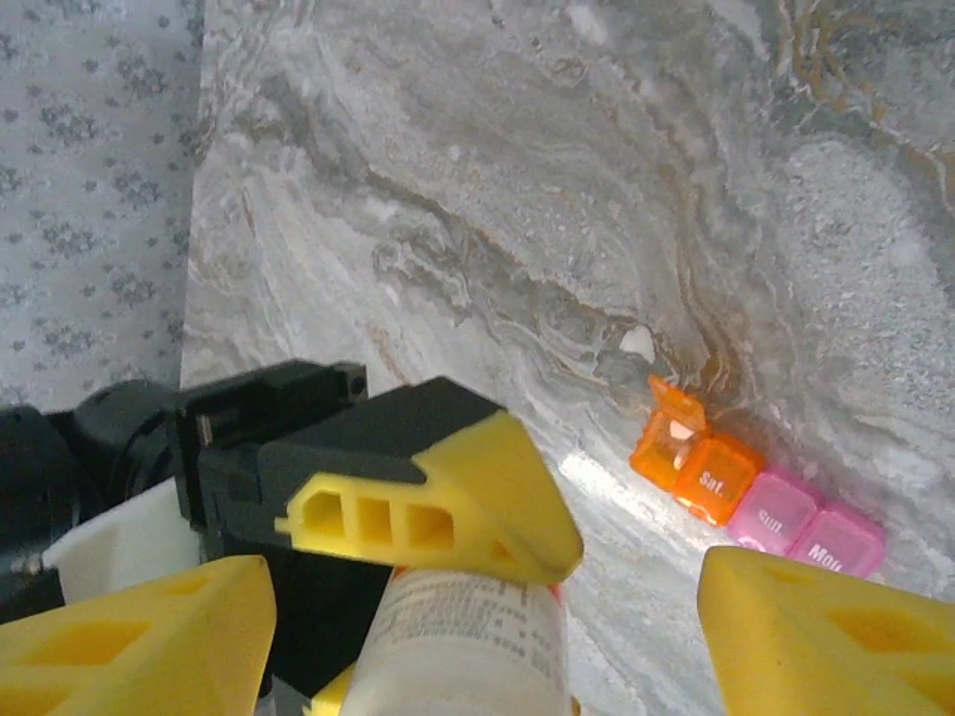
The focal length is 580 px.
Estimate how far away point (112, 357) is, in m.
0.690
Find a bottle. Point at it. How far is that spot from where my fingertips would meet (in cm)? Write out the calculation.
Where the fingertips would meet: at (486, 579), depth: about 9.3 cm
Bottle: at (458, 645), depth: about 10.2 cm
Forward = object depth - fingertip depth = 10.2 - 9.3 = 0.9 cm
Right of the fingertips: about -0.5 cm
Down from the fingertips: about 1.5 cm
Total distance = sqrt(forward^2 + right^2 + down^2) = sqrt(0.9^2 + (-0.5)^2 + 1.5^2) = 1.8 cm
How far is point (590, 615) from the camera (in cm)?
36.7
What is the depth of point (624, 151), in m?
0.316
